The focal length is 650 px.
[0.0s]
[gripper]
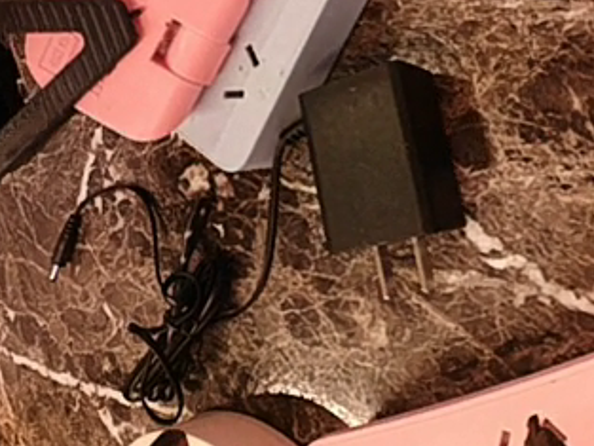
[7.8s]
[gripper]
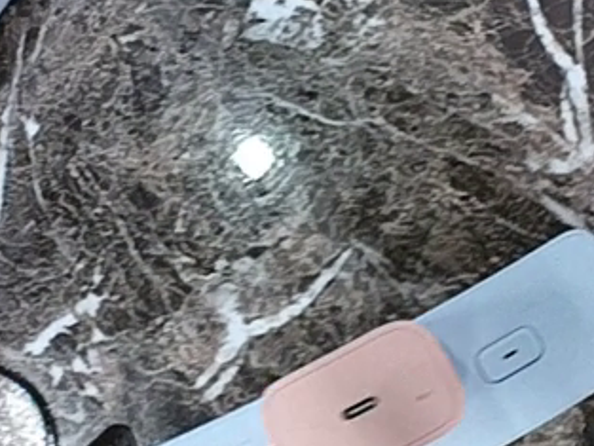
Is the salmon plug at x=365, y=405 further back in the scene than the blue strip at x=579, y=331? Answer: no
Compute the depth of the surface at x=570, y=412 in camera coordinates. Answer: About 18.7 centimeters.
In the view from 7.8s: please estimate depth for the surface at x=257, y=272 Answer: The depth is 21.9 centimeters.
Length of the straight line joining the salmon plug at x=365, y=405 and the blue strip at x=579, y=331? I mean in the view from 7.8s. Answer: Around 6.9 centimeters, point to point.
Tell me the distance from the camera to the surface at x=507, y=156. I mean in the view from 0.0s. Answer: The camera is 17.7 centimeters from the surface at x=507, y=156.
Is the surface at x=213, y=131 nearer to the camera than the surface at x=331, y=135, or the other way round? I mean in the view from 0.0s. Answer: That would be the surface at x=331, y=135.
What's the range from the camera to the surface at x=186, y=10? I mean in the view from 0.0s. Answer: About 18.0 centimeters.
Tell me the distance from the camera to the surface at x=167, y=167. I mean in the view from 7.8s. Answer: I'd say 23.4 centimeters.
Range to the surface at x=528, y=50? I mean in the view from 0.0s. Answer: Approximately 17.1 centimeters.
